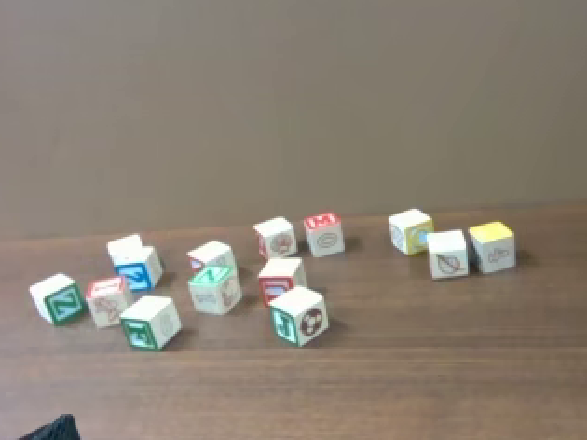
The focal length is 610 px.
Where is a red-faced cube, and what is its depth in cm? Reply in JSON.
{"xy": [280, 275], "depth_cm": 49.0}
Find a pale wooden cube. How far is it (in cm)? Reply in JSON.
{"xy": [297, 308], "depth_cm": 44.3}
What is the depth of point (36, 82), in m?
0.632
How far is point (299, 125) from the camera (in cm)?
61.8
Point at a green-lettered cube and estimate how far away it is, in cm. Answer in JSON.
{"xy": [56, 297], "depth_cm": 52.1}
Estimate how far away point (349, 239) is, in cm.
60.3
